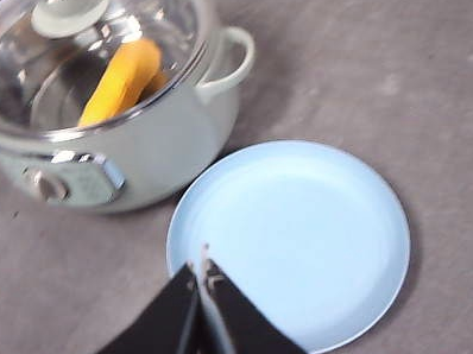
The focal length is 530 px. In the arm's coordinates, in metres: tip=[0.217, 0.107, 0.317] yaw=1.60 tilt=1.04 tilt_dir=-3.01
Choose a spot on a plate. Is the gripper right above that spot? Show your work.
Plate: pixel (292, 240)
Going straight down, the gripper lands: below the image
Offset right in the image ≈ 0.031 m
Offset up in the image ≈ 0.175 m
Image right, in the arm's axes = (cos(yaw), sin(yaw)) = (cos(1.60), sin(1.60)) = (-0.029, 1.000)
Image up, in the arm's axes = (-sin(yaw), cos(yaw)) = (-1.000, -0.029)
Move = offset right × image right + offset up × image up = 0.031 × (-0.029, 1.000) + 0.175 × (-1.000, -0.029) = (-0.176, 0.026) m
New position = tip + move = (0.217, 0.107) + (-0.176, 0.026) = (0.041, 0.133) m
Length of the move = √((-0.176)² + 0.026²) = 0.178 m
Lined up (within 0.02 m)? 0.178 ≥ 0.02, so no
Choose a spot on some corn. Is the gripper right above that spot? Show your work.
Corn: pixel (120, 81)
Going straight down, the gripper lands: below the image
Offset right in the image ≈ -0.108 m
Offset up in the image ≈ 0.301 m
Image right, in the arm's axes = (cos(yaw), sin(yaw)) = (cos(1.60), sin(1.60)) = (-0.029, 1.000)
Image up, in the arm's axes = (-sin(yaw), cos(yaw)) = (-1.000, -0.029)
Move = offset right × image right + offset up × image up = -0.108 × (-0.029, 1.000) + 0.301 × (-1.000, -0.029) = (-0.298, -0.117) m
New position = tip + move = (0.217, 0.107) + (-0.298, -0.117) = (-0.081, -0.010) m
Length of the move = √((-0.298)² + (-0.117)²) = 0.320 m
Lined up (within 0.02 m)? 0.320 ≥ 0.02, so no
